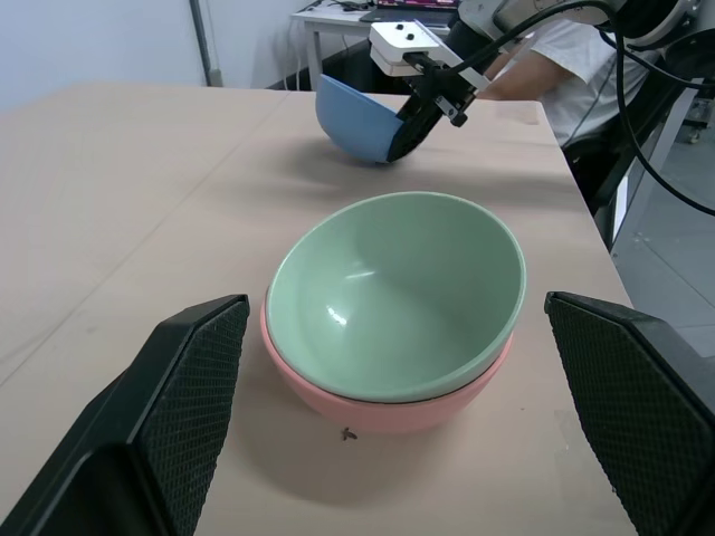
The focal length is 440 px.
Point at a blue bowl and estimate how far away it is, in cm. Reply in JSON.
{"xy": [361, 125], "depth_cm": 45.0}
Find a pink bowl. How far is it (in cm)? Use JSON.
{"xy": [353, 413], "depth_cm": 19.6}
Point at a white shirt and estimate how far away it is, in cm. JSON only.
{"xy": [582, 105], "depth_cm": 90.1}
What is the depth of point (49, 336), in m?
0.30
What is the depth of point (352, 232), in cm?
28.8
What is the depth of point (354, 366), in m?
0.25
